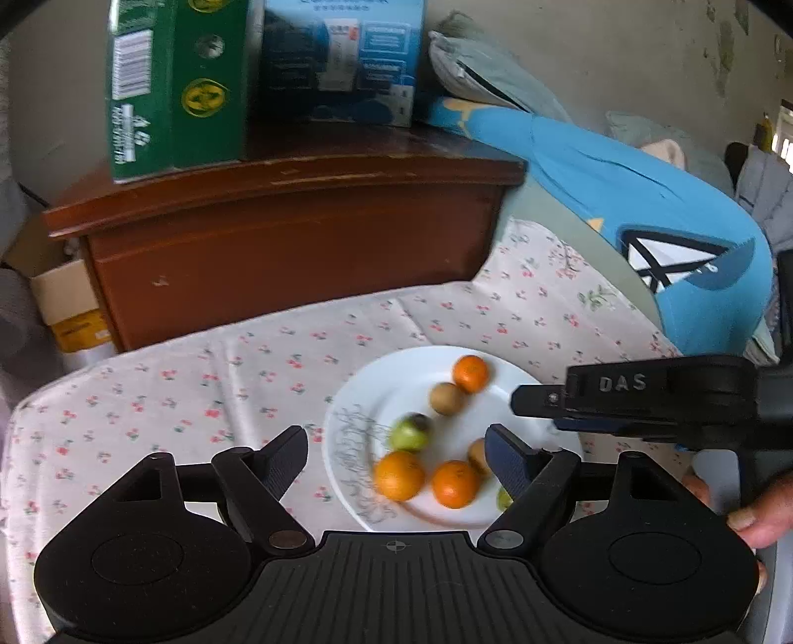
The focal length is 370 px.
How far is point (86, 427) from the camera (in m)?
0.23
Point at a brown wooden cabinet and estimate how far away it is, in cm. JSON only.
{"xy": [298, 238], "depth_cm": 33.3}
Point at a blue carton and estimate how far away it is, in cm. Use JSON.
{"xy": [342, 55], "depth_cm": 40.7}
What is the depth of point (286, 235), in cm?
32.4
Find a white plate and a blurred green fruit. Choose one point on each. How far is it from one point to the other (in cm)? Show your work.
White plate: pixel (397, 382), depth ≈ 31.9 cm
Blurred green fruit: pixel (410, 432), depth ≈ 26.5 cm
Offset across the image ≈ 3.3 cm
Depth offset = 31.9 - 26.5 = 5.4 cm
Distance = √(offset across the image² + depth offset²) = √(3.3² + 5.4²) = 6.3 cm
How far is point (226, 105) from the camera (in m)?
0.22
